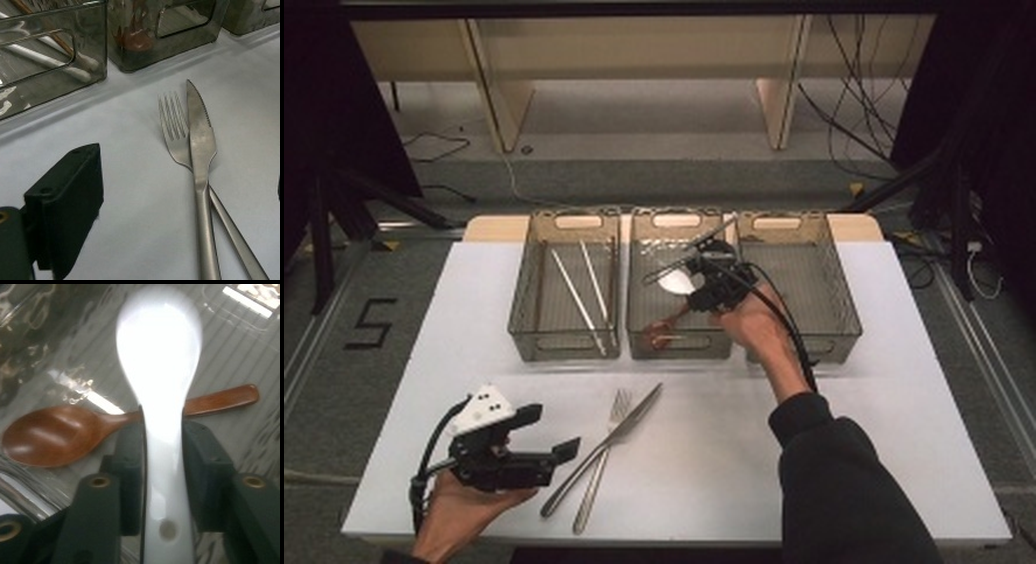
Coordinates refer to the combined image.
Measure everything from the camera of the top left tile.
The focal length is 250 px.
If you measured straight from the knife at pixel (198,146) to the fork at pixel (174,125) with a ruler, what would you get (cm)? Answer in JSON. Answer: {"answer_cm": 3.2}
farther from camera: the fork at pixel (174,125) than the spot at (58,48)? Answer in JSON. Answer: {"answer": false}
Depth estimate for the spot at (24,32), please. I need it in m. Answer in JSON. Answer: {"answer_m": 0.174}
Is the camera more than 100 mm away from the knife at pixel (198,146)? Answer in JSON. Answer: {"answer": true}
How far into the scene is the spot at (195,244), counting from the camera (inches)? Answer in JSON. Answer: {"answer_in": 6.4}
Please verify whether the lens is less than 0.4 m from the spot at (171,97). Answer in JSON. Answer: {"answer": true}
